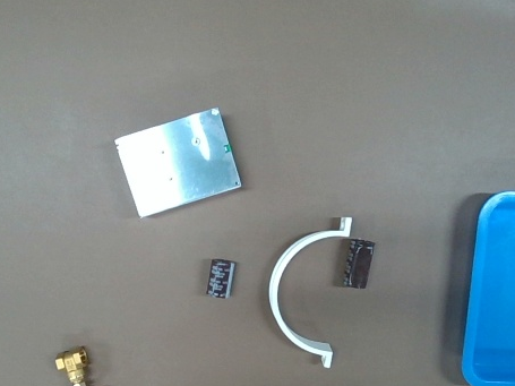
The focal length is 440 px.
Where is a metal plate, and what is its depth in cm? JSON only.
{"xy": [178, 162], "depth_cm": 52.9}
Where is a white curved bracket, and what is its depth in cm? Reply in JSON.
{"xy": [314, 346], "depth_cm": 57.4}
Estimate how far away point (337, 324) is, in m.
0.595
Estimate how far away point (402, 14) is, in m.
0.547
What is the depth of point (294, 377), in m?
0.604
